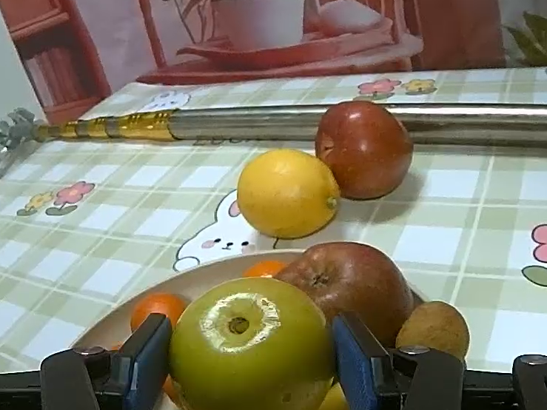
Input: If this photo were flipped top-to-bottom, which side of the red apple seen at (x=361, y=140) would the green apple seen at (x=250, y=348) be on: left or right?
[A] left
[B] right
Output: [A]
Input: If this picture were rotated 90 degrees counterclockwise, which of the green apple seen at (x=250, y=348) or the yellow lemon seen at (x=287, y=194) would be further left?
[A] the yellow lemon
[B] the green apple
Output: [A]
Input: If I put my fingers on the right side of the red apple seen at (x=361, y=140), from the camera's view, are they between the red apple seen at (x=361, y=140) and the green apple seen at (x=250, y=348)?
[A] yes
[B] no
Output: [B]
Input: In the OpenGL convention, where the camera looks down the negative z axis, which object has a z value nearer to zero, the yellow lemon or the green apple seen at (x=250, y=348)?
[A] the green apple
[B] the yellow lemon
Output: [A]
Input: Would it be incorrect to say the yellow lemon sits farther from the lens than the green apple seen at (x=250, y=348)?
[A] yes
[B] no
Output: [B]
